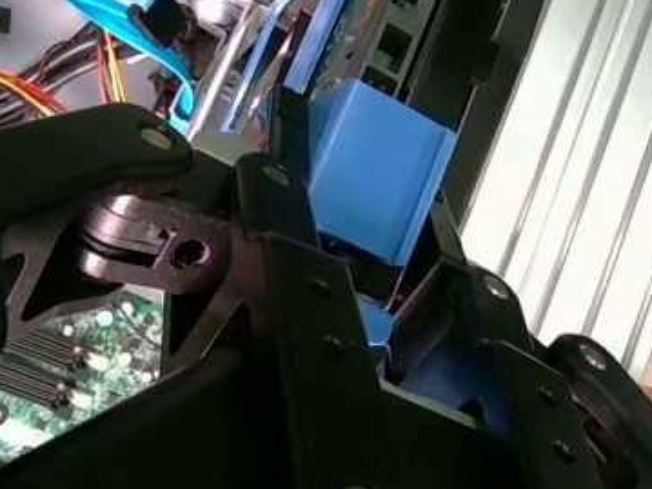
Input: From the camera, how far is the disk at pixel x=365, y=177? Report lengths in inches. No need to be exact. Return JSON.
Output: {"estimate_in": 5}
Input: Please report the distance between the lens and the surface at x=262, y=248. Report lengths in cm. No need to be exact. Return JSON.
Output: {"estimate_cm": 10}
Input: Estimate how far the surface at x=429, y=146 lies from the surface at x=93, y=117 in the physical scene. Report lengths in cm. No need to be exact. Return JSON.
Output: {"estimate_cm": 6}
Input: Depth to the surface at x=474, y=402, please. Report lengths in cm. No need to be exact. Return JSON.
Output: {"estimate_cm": 10}
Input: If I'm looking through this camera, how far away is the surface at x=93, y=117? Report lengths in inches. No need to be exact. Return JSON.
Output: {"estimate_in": 4}
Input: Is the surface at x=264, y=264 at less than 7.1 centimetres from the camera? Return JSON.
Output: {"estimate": false}
